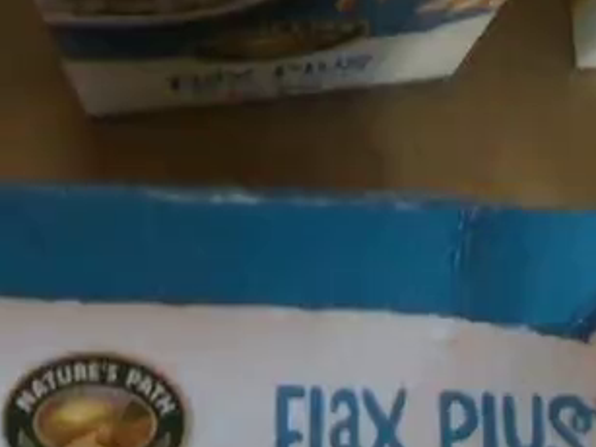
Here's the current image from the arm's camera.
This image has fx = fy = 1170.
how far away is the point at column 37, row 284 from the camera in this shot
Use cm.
18.9 cm
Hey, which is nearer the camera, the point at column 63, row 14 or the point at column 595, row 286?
the point at column 595, row 286
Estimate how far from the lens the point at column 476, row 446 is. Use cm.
19.3 cm
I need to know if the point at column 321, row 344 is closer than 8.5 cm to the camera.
no
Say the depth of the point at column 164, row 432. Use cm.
18.9 cm
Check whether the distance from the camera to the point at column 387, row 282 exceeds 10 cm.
yes
